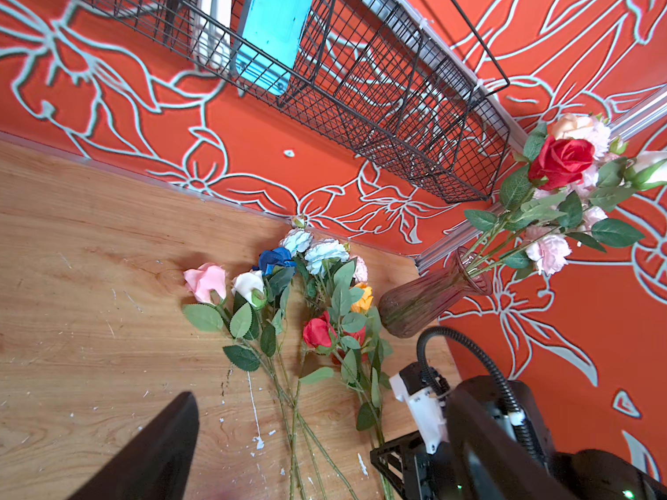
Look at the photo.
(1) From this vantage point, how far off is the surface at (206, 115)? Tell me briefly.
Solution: Roughly 43 cm from the viewpoint.
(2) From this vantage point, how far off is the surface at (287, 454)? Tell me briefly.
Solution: Roughly 40 cm from the viewpoint.
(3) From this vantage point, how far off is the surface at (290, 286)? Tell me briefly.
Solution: Roughly 55 cm from the viewpoint.
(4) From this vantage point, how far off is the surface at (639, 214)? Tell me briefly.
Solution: Roughly 62 cm from the viewpoint.
